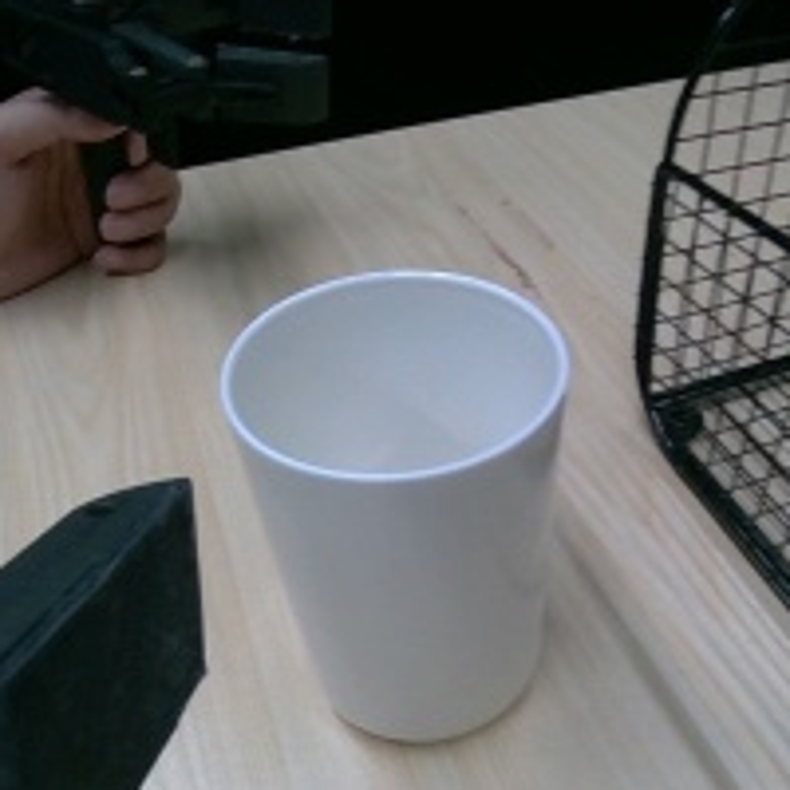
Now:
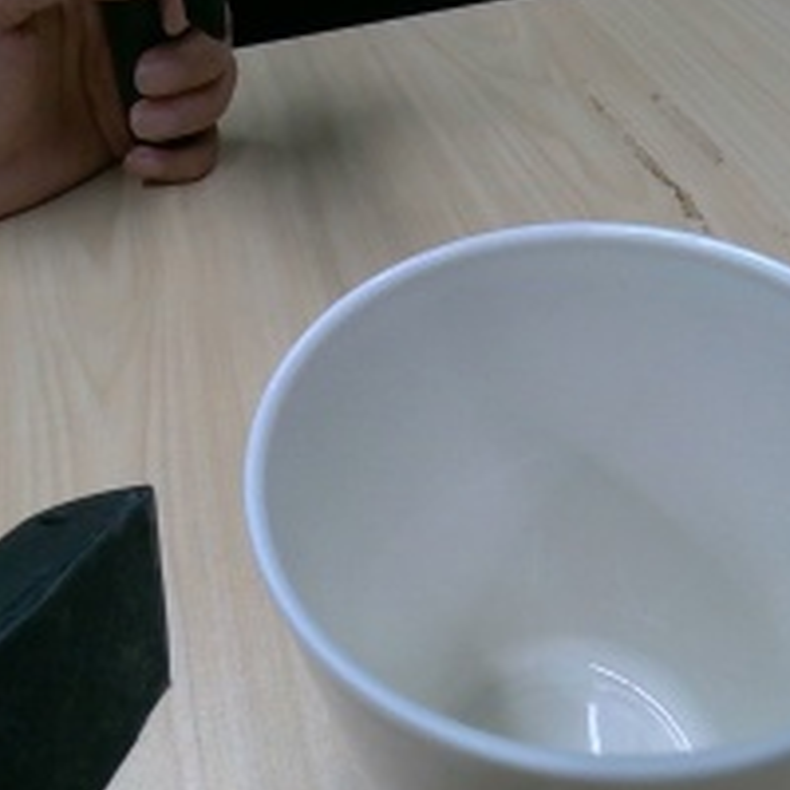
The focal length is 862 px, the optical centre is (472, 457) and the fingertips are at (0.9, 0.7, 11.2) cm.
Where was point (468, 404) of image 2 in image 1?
[341, 376]
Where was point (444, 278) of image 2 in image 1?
[322, 296]
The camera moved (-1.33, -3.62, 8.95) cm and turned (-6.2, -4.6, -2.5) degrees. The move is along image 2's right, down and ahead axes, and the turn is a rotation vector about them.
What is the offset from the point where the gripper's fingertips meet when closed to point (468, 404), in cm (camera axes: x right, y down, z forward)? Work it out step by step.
Match in image 1: (341, 376)
Lens distortion: small
Corrected for the turn = (341, 376) rotated by (6.2, 4.6, 2.5) degrees = (415, 277)
Disparity in y = 277 - 404 = -127 px
Pixels from centre = 277 - 457 = -180 px
Depth = (focal length * move down - pixels from centre * move ahead) / disparity = (862 * (-3.62) - (-180) * 8.95) / (-127) = (-3120.44 - (-1611)) / (-127) = -1509.44 / (-127) = 11.9 cm
Right of the camera = (x - centre x) * depth / focal length = (468 - 472) * 11.9 / 862 = -0.1 cm
Down from the camera = (y - centre y) * depth / focal length = (404 - 457) * 11.9 / 862 = -0.7 cm
Offset = (right, down, depth) - fingertips = (-0.1, -0.7, 11.9) - (0.9, 0.7, 11.2) = (-1.0, -1.4, 0.7) cm
Between the fingers? maybe
